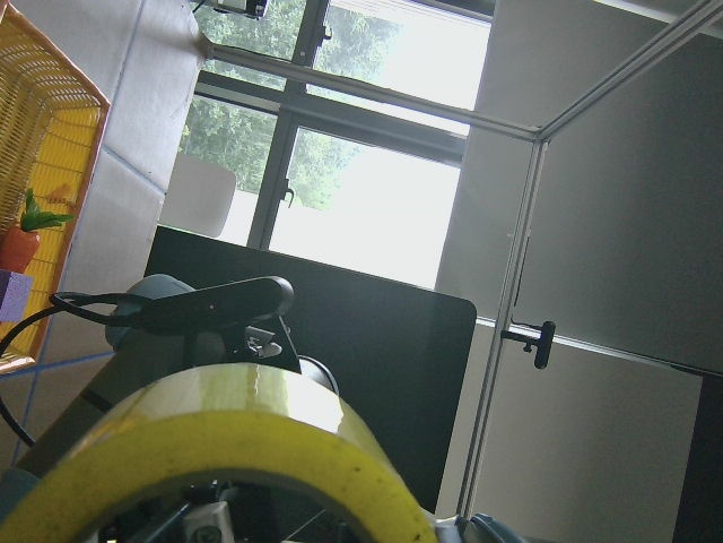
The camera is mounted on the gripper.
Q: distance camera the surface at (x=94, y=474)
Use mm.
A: 171 mm or so.
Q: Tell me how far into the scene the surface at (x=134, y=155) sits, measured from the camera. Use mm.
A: The depth is 1087 mm.
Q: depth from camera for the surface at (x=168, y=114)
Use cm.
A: Roughly 122.3 cm.
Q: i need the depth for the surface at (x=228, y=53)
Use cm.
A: Approximately 134.8 cm.
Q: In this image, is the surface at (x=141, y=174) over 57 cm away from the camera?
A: Yep.
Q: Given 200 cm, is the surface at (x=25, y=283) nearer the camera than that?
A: Yep.
